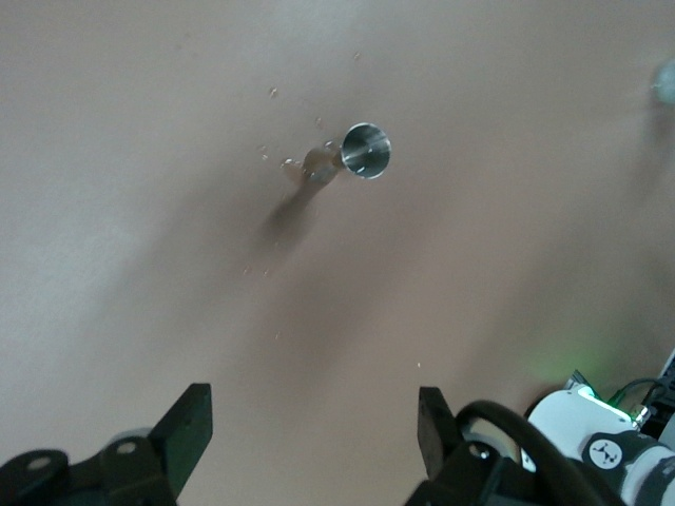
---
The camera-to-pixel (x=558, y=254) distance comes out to 62.8 cm.
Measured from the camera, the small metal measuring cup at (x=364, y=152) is 36.7 cm away.
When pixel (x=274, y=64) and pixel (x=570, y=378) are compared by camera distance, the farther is pixel (x=570, y=378).
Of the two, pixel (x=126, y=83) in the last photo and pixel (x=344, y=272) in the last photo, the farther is pixel (x=344, y=272) in the last photo.
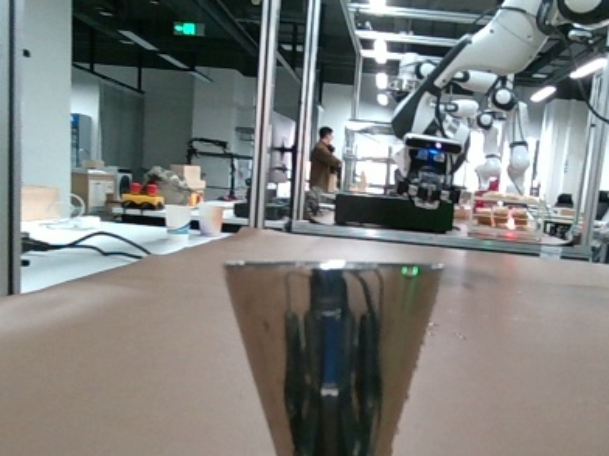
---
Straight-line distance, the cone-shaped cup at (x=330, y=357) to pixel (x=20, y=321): 58.6 cm.
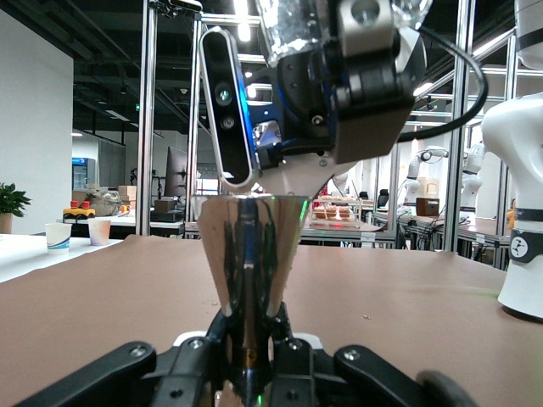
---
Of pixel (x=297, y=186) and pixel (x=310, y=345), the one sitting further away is pixel (x=297, y=186).
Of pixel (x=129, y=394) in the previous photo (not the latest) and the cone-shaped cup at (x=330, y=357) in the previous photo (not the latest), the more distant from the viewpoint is pixel (x=129, y=394) in the previous photo (not the latest).
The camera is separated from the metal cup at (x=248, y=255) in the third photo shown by 11.0 cm.
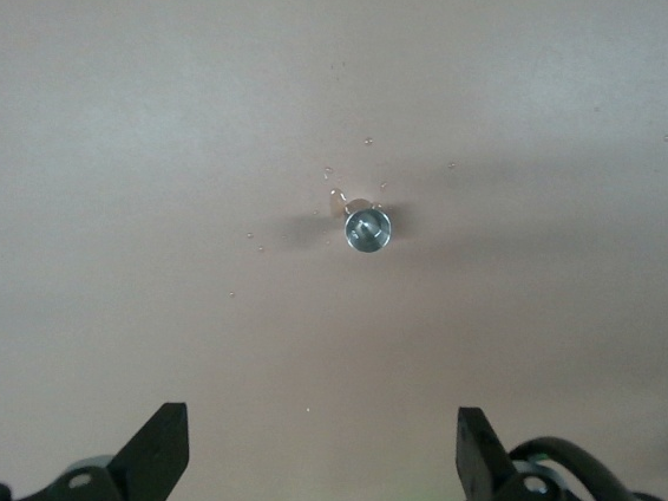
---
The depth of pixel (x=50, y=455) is 66.0 cm.
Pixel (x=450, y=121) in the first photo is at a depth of 52.9 cm.
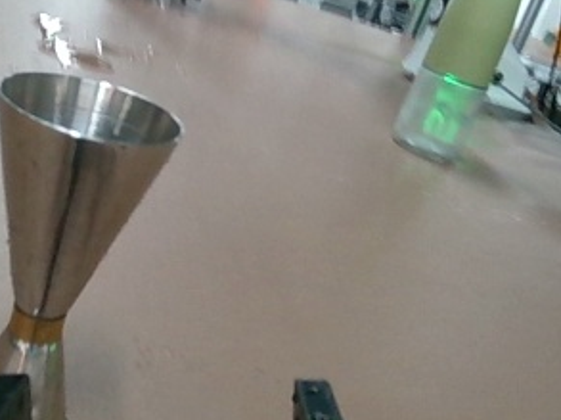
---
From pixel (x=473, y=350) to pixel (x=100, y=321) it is 20.5 cm.
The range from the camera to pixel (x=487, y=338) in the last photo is 42.8 cm.
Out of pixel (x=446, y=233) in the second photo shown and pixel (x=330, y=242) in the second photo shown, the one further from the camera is pixel (x=446, y=233) in the second photo shown.
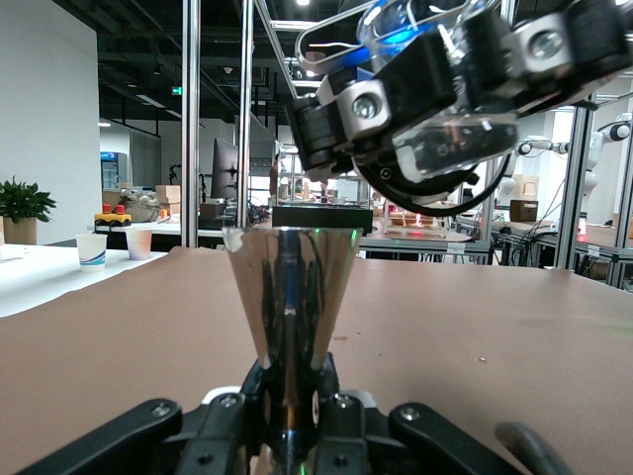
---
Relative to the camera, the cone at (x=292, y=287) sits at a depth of 11.0 cm.
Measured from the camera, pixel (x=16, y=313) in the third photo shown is 48.3 cm away.
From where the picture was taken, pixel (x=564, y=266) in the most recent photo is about 116.8 cm away.
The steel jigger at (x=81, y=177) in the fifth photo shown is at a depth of 16.6 cm.
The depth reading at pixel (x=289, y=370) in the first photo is 47.6 cm.
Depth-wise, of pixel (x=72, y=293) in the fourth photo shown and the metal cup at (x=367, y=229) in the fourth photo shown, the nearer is the metal cup at (x=367, y=229) in the fourth photo shown.
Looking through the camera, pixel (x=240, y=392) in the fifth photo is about 30.0 cm away.
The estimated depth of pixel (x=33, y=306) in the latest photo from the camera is 63.0 cm.
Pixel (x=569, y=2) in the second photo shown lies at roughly 104.3 cm from the camera.
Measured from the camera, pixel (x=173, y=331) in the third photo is 44.9 cm away.
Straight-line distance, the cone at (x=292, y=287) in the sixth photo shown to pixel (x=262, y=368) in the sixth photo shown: 3.7 cm.
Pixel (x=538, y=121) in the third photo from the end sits 57.2 cm from the camera.
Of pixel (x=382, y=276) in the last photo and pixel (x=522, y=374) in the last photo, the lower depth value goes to pixel (x=522, y=374) in the last photo.
